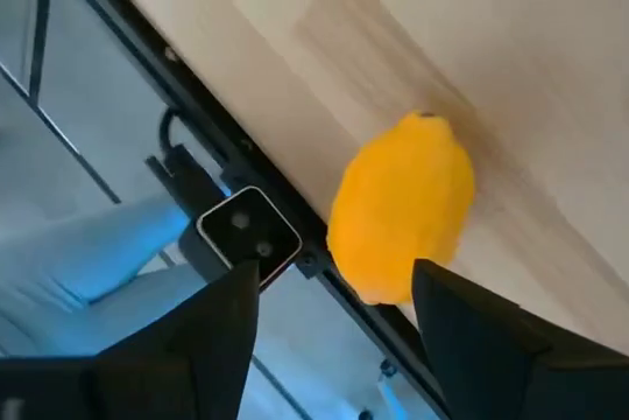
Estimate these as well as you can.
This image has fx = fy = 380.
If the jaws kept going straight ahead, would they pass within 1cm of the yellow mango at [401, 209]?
No.

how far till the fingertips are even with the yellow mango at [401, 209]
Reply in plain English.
Moving straight along its axis, the tool tip reaches the level of the yellow mango at [401, 209] after 1.6cm.

